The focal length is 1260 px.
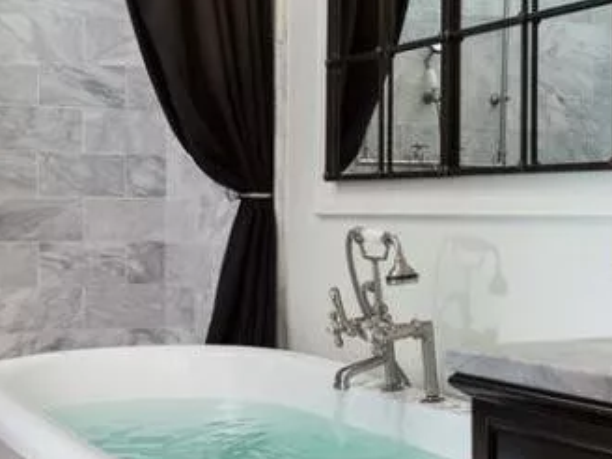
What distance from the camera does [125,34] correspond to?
15.3 feet

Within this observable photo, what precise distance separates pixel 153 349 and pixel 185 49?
0.87 meters

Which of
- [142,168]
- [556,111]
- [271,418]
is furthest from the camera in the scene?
[142,168]

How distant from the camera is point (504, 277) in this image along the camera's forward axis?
2747 millimetres

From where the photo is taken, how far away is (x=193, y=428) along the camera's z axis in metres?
3.20

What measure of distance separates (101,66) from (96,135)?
25 cm

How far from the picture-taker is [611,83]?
7.81ft

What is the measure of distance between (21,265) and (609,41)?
106 inches

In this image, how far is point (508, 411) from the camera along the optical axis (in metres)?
1.56

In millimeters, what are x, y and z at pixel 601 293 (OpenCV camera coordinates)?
(572, 125, 2414)

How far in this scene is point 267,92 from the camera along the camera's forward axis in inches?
150

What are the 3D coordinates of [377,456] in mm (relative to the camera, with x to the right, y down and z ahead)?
(156, 490, 2735)

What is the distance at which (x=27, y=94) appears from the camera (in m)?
4.52

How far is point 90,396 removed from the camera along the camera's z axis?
3.41 meters

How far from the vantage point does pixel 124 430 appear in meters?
3.19

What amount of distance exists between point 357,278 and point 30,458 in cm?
97

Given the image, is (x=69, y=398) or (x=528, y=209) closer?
(x=528, y=209)

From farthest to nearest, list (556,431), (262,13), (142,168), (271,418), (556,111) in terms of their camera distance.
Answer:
(142,168)
(262,13)
(271,418)
(556,111)
(556,431)

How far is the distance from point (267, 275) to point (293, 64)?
63 cm

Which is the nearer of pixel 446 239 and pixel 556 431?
pixel 556 431

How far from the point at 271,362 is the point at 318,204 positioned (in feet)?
1.72

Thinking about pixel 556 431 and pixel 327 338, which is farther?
pixel 327 338

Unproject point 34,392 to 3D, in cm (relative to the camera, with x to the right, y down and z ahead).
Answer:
(-69, 41, 326)
